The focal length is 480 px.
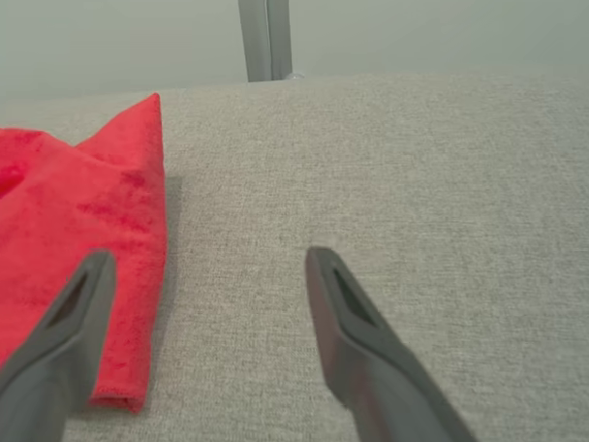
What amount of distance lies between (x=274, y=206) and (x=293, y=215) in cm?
1.3

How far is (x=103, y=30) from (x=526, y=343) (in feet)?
2.401

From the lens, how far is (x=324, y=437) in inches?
6.68

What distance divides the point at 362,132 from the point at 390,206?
0.272 feet

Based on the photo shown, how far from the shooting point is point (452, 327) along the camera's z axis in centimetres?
20.2

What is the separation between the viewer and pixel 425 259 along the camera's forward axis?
230 millimetres

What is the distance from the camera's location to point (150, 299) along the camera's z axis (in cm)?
19.1

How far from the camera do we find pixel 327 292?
9.5 cm

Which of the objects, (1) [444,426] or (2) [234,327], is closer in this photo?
(1) [444,426]

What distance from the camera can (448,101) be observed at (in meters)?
0.362

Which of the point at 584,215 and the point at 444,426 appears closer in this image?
the point at 444,426

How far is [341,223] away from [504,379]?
0.325 ft

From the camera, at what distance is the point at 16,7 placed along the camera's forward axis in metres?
0.689

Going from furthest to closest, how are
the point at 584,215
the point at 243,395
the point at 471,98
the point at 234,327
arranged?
the point at 471,98
the point at 584,215
the point at 234,327
the point at 243,395

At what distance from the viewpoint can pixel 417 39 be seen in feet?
2.393

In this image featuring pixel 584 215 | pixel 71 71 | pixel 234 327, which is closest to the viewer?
pixel 234 327

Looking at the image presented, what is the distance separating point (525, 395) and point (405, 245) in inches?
3.13

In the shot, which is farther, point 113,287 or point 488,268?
point 488,268

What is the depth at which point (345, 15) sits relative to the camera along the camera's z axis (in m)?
0.711

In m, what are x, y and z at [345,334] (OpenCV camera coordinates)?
(0.008, 0.020, 0.086)

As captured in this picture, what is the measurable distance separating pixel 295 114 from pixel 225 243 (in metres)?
0.152

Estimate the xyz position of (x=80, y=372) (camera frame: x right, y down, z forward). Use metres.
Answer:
(-0.037, 0.027, 0.078)

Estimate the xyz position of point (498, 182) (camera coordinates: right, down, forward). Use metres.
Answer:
(0.103, -0.020, 0.274)
